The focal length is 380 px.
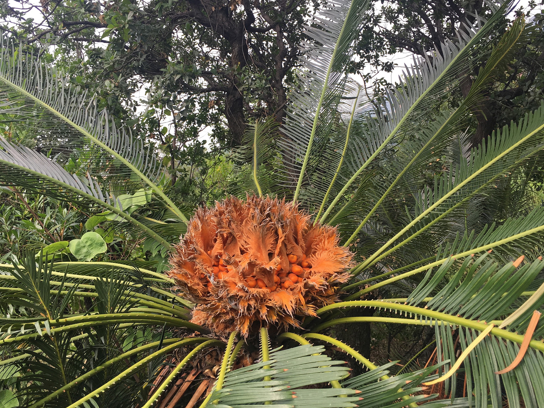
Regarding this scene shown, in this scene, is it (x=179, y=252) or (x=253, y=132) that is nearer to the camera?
(x=179, y=252)

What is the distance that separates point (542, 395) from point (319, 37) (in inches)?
71.6

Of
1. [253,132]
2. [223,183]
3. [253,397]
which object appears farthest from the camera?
[223,183]

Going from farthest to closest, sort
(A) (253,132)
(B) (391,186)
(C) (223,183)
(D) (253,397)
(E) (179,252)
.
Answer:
(C) (223,183), (A) (253,132), (B) (391,186), (E) (179,252), (D) (253,397)

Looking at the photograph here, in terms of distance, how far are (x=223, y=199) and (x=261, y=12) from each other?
198 centimetres

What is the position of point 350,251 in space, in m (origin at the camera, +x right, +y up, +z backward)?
(0.36, -0.22, -1.79)

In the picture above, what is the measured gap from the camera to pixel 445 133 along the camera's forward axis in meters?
1.81

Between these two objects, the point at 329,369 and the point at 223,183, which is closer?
the point at 329,369

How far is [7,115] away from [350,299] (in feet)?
6.86

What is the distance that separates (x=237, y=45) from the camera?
3.06m

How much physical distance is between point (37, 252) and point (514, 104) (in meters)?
3.58

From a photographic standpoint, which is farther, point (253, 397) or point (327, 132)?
point (327, 132)

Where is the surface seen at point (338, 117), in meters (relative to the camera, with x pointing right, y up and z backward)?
(0.38, 0.50, -2.20)

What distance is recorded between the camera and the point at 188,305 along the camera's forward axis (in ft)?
5.53

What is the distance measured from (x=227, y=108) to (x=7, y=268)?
201cm

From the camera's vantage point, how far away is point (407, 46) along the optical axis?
12.1 feet

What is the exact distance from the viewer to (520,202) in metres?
2.30

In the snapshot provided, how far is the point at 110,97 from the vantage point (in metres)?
2.30

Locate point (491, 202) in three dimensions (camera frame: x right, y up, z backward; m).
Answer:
(1.25, 0.01, -2.22)

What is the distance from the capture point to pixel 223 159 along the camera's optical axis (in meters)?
3.40

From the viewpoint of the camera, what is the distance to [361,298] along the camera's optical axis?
6.59 ft

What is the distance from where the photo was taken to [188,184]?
8.13ft

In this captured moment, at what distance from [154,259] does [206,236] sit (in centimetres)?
89
